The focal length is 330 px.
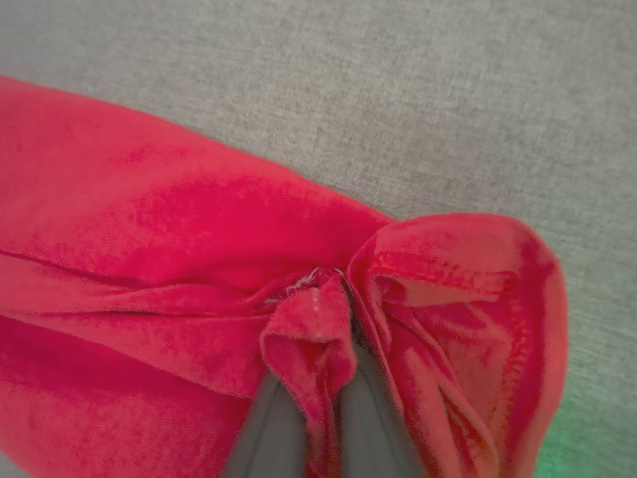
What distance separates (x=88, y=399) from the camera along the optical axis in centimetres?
9.8

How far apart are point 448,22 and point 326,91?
4.9 cm

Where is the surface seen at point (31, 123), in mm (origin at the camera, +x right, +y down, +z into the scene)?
(-106, -42, 118)

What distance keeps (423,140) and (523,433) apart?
0.084 meters

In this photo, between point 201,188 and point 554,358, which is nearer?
point 554,358

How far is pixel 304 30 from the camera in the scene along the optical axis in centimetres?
11.7

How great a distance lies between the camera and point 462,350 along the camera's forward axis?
8.3cm

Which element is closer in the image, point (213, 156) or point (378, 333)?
point (378, 333)

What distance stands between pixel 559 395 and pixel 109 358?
0.126m

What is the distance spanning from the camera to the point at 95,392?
99 millimetres

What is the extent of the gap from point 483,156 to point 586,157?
30mm

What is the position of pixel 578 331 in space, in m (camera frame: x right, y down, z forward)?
(0.070, 0.025, 0.086)

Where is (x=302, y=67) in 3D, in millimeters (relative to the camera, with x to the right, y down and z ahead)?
(-6, -60, 113)

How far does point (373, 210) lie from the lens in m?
0.095

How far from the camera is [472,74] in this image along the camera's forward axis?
105 millimetres

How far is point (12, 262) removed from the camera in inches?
4.24

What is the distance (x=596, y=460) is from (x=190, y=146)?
14.5 centimetres

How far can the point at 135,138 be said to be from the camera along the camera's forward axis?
0.110 metres

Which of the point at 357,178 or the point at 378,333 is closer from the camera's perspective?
the point at 378,333

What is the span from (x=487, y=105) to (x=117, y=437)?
149 millimetres

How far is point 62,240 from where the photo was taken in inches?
4.08
